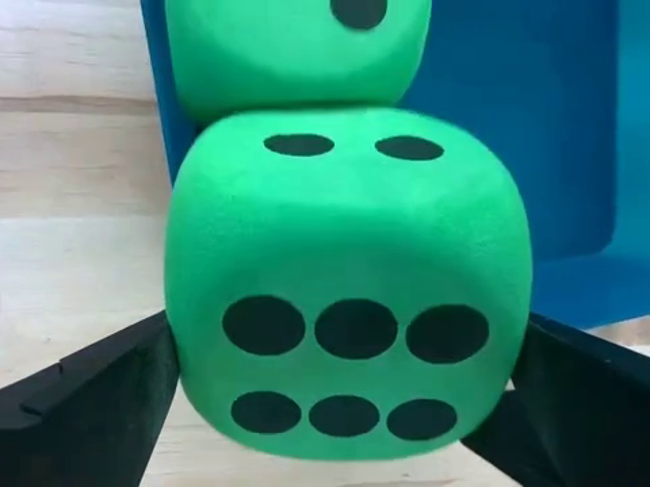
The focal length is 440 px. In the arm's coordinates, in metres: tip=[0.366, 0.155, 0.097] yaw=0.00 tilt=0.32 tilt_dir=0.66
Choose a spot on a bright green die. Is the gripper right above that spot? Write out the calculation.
Bright green die: pixel (350, 283)
Spot straight below the gripper: (346, 323)
Error right in the image ~ -0.006 m
Error up in the image ~ 0.016 m
Image right, in the arm's axes = (cos(yaw), sin(yaw)) = (cos(0.00), sin(0.00)) = (1.000, 0.000)
Image up, in the arm's axes = (-sin(yaw), cos(yaw)) = (0.000, 1.000)
Move = error right * image right + error up * image up = -0.006 * (1.000, 0.000) + 0.016 * (0.000, 1.000) = (-0.006, 0.016) m
Goal = tip + move = (0.366, 0.155) + (-0.006, 0.016) = (0.360, 0.171) m
Distance to move = sqrt((-0.006)**2 + 0.016**2) = 0.017 m
Lined up (within 0.02 m)? 0.017 < 0.02, so yes
